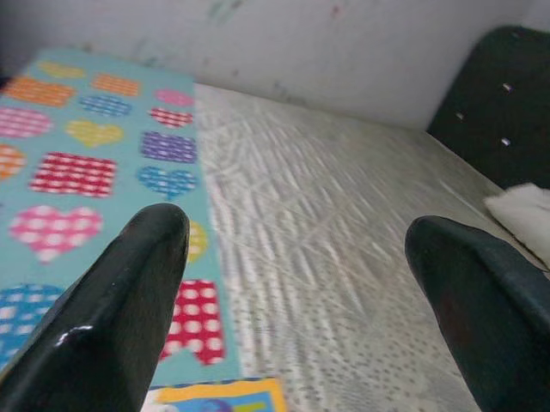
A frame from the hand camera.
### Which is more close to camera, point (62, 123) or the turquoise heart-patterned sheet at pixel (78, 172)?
the turquoise heart-patterned sheet at pixel (78, 172)

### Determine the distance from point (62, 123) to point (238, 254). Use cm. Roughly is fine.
54 centimetres

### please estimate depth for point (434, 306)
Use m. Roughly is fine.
0.09 metres

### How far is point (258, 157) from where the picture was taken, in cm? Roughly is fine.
97 centimetres

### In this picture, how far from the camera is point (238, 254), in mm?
629 millimetres

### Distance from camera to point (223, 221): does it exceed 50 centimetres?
yes

